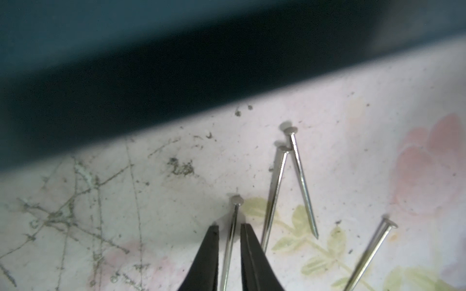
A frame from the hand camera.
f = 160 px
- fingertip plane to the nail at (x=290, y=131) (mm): 13
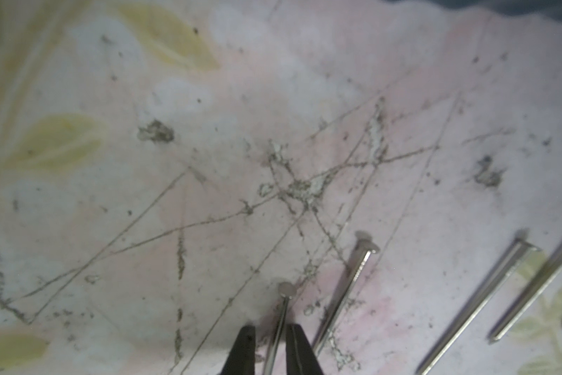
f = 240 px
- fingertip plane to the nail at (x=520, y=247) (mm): 15
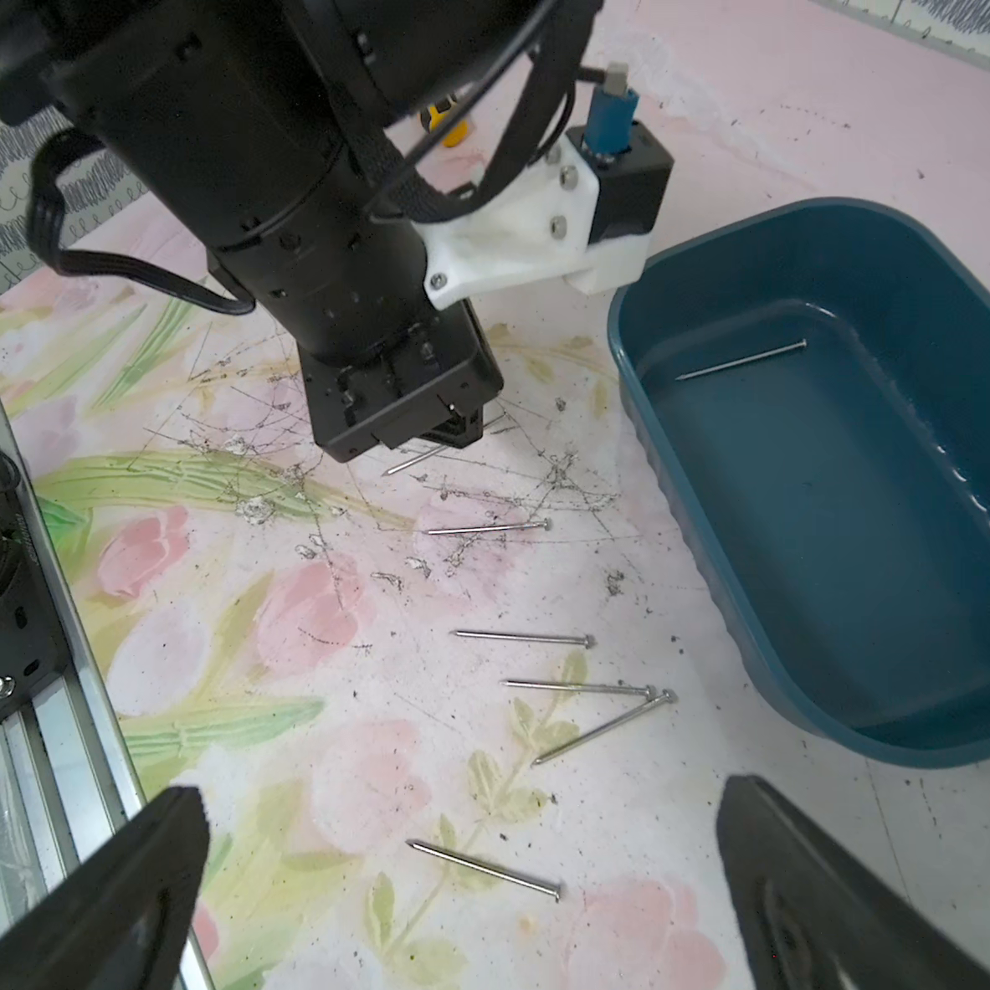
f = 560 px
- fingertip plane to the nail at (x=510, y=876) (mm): 97
